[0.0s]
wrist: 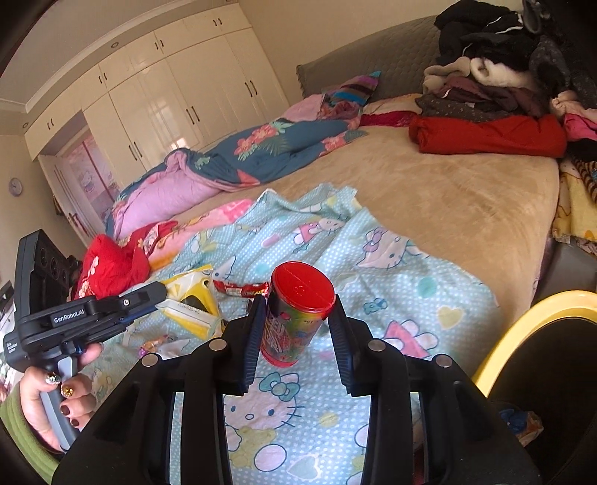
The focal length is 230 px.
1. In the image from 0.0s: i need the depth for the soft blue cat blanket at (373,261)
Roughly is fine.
29 cm
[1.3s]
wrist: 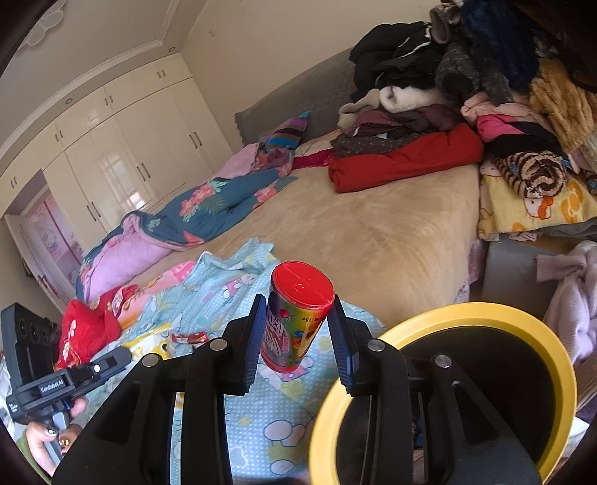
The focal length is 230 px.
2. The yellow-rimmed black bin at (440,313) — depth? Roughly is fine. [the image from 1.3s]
21 cm
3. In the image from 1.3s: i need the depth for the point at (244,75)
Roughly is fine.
183 cm
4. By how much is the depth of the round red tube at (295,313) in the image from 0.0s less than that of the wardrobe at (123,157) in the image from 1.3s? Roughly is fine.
192 cm
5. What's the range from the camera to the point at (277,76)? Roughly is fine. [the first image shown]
242 cm
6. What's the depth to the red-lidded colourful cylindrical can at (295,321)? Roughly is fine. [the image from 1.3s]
11 cm
